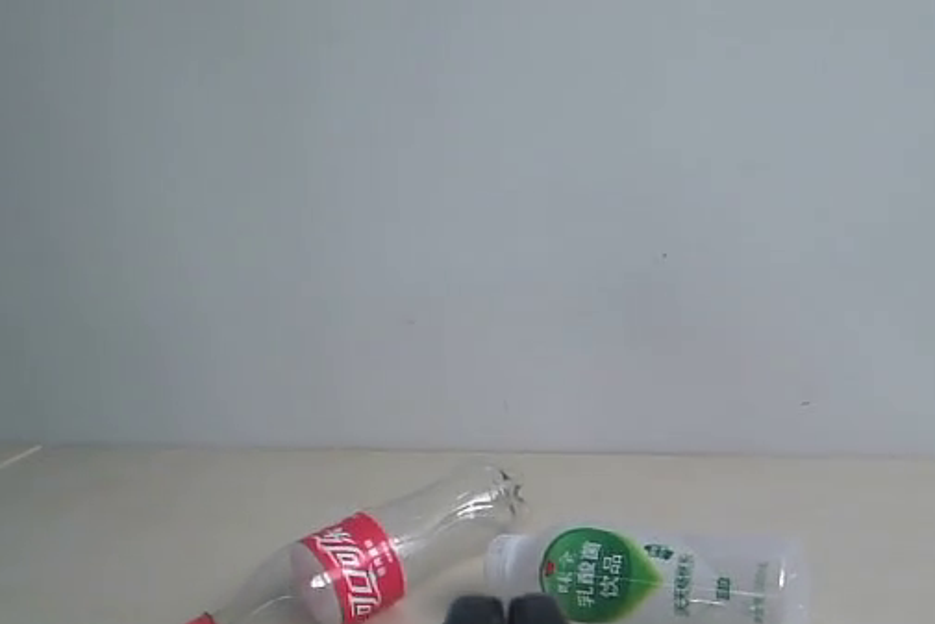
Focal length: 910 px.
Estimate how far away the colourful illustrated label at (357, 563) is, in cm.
57.5
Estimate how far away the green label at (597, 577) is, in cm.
51.3
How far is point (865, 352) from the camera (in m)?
0.661
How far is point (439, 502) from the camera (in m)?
0.629
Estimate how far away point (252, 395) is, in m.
0.893
